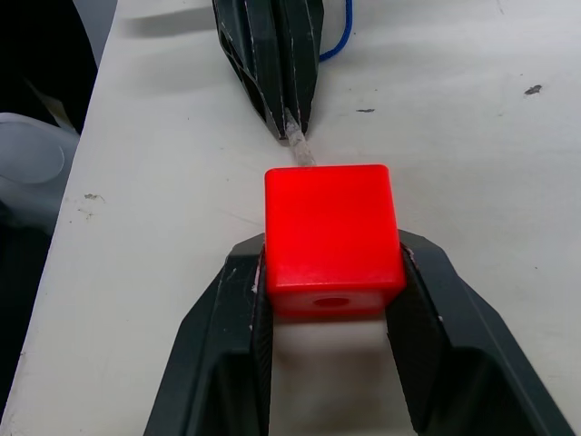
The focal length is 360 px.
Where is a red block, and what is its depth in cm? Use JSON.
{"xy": [333, 236], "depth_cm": 7.5}
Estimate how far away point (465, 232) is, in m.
0.10
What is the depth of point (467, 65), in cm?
13.4
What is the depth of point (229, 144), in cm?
12.2
